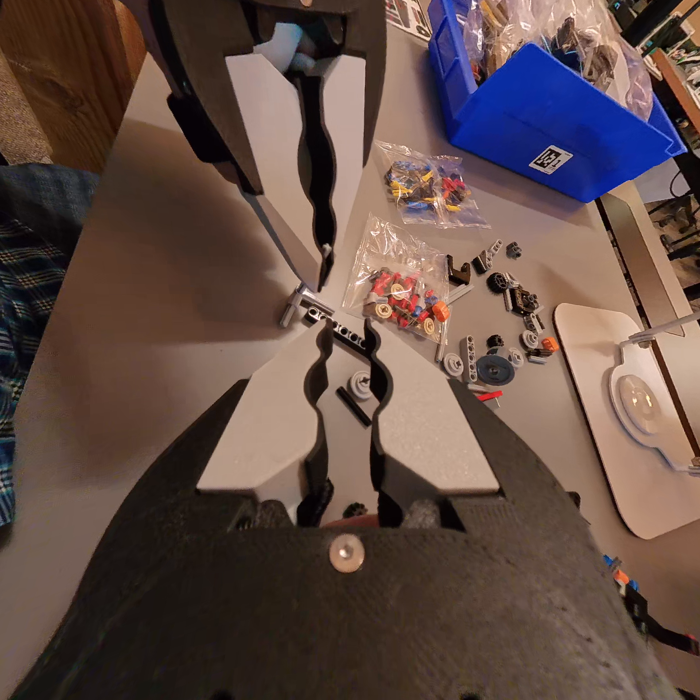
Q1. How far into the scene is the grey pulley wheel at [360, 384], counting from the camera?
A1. 19.1 cm.

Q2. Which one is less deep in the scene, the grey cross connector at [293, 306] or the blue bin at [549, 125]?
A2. The grey cross connector.

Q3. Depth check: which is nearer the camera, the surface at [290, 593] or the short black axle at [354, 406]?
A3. The surface at [290, 593].

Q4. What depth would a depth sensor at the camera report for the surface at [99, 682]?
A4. 3.7 cm.

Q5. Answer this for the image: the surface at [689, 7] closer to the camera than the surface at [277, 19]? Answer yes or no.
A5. No.

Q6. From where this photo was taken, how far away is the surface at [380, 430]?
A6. 7.7 cm.

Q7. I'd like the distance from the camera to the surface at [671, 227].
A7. 294.8 cm.

